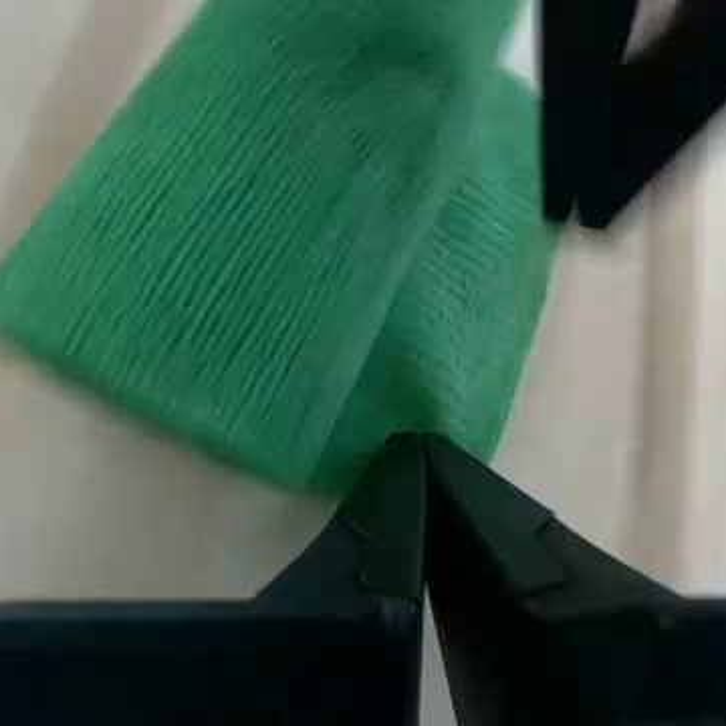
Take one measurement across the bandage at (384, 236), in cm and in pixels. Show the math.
Real size ≈ 8.2 cm
Edge pixels: (122, 106), (539, 314)
Size in pixels = √((539 − 122)² + (314 − 106)²) = 466 px
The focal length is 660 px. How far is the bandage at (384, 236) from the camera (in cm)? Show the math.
Depth = focal length × real size ÷ size in pixels = 660 × 8.2 ÷ 466 = 11.6 cm
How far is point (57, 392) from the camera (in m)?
0.10
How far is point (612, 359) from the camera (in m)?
0.14
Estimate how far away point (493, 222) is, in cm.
12.2
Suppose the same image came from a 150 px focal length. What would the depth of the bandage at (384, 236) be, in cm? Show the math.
Depth = focal length × real size ÷ size in pixels = 150 × 8.2 ÷ 466 = 2.6 cm
